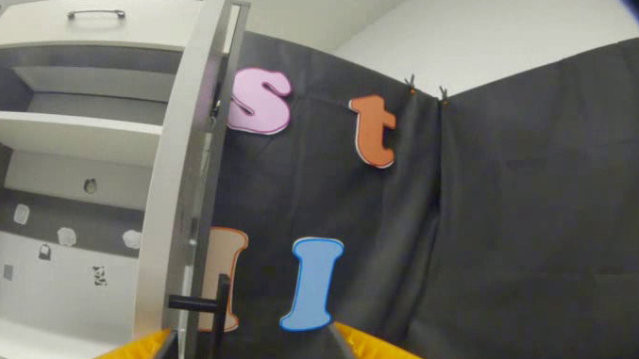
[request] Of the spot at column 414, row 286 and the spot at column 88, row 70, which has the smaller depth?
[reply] the spot at column 88, row 70
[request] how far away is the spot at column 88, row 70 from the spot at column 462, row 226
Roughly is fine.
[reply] around 115 cm
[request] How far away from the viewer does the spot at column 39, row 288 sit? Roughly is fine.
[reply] around 44 cm
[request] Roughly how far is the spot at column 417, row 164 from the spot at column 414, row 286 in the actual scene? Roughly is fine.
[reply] around 48 cm
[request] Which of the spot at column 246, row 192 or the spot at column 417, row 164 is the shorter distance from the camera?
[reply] the spot at column 246, row 192
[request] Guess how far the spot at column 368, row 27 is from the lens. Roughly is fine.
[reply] around 181 cm
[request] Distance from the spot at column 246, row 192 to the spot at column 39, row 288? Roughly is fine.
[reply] around 64 cm
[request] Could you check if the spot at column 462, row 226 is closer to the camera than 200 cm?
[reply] yep
